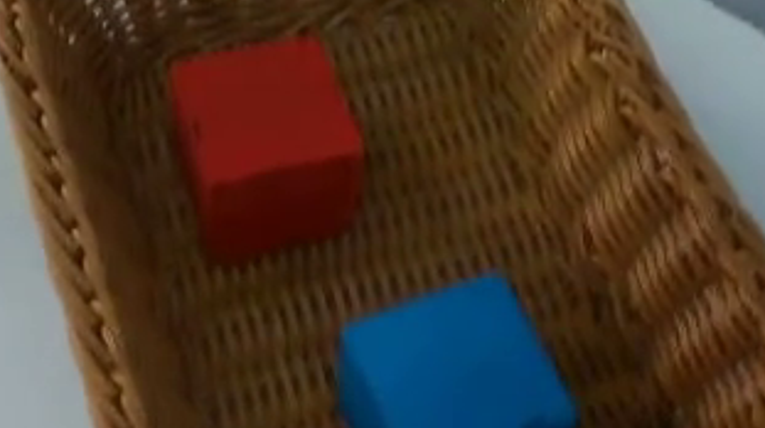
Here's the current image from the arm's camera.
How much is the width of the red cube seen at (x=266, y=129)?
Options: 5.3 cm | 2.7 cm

5.3 cm

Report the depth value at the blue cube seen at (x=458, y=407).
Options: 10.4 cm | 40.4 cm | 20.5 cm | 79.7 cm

40.4 cm

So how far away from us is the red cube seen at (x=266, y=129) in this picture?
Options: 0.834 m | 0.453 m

0.453 m

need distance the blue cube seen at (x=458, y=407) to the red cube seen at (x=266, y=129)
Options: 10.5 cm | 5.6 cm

10.5 cm

